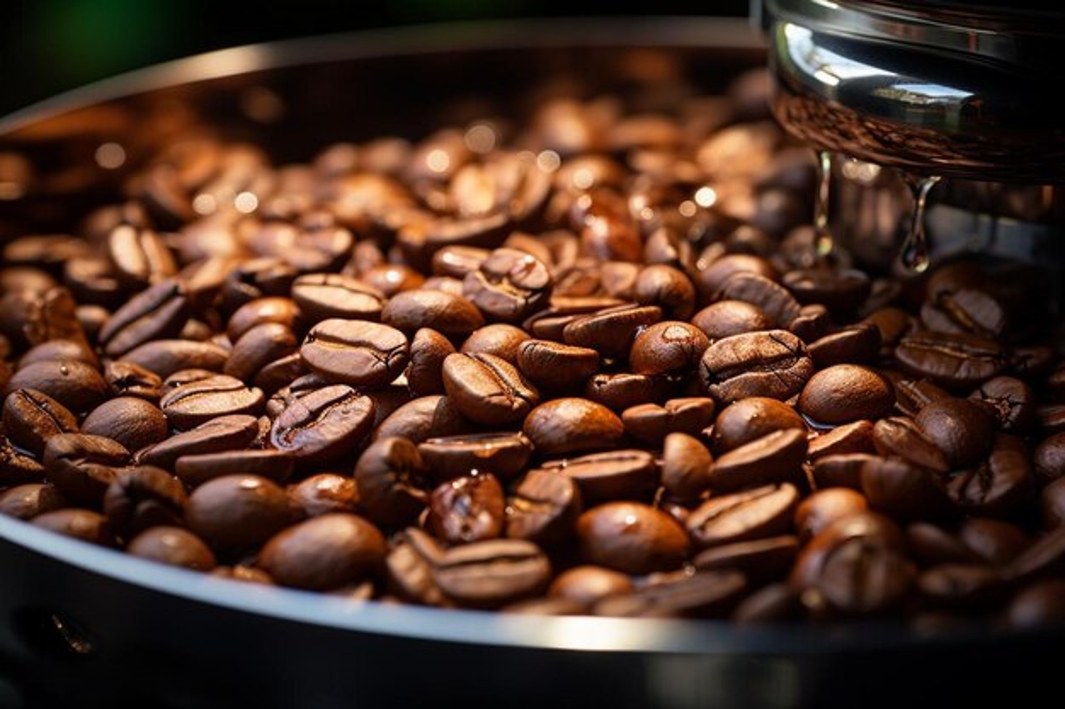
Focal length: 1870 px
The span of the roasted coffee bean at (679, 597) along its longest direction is 1.3 cm.
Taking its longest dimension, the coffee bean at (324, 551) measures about 1.1 cm.
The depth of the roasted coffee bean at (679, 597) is 15.2 cm.
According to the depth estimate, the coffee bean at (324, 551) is 16.0 cm from the camera.
